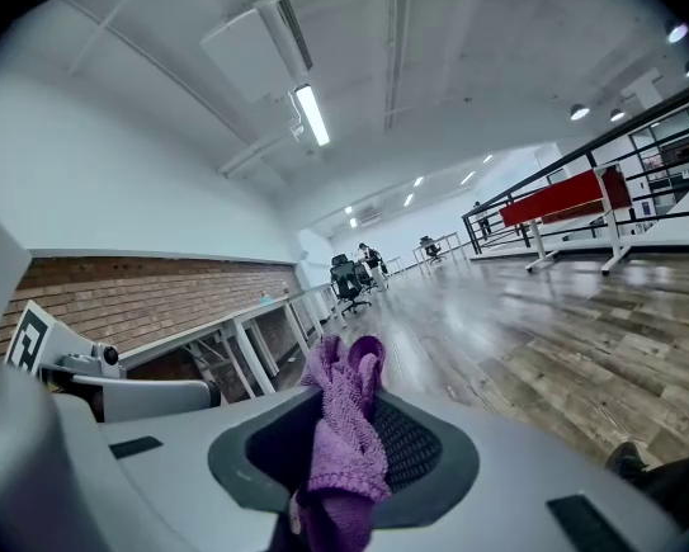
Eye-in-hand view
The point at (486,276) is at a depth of 224.4 centimetres.
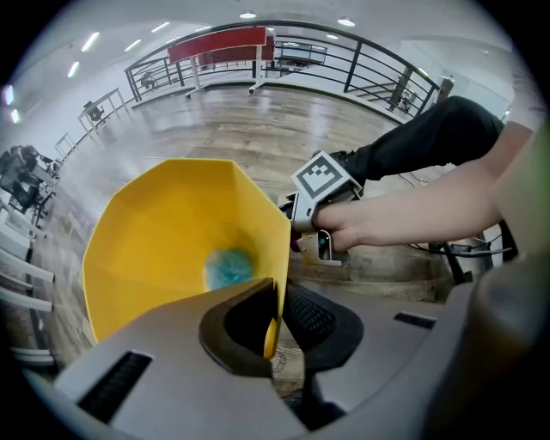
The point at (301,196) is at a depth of 18.7 centimetres.
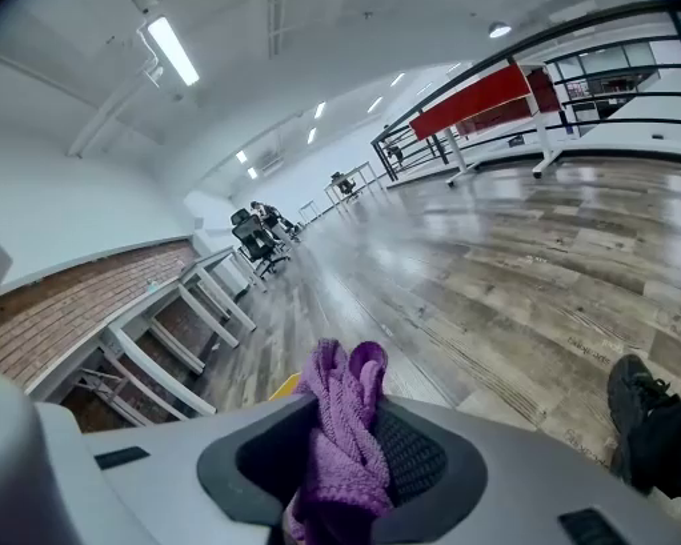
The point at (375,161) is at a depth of 506.4 centimetres.
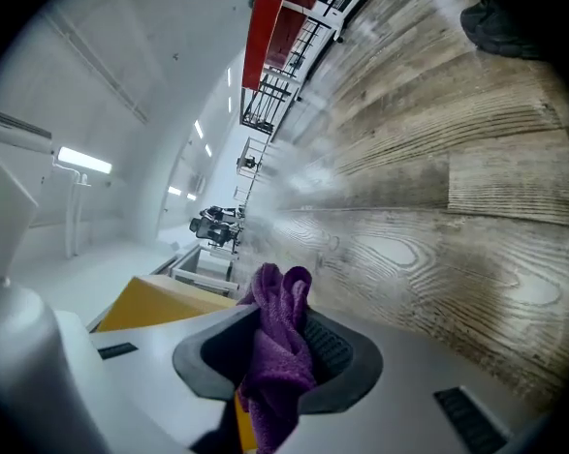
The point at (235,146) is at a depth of 443.3 centimetres.
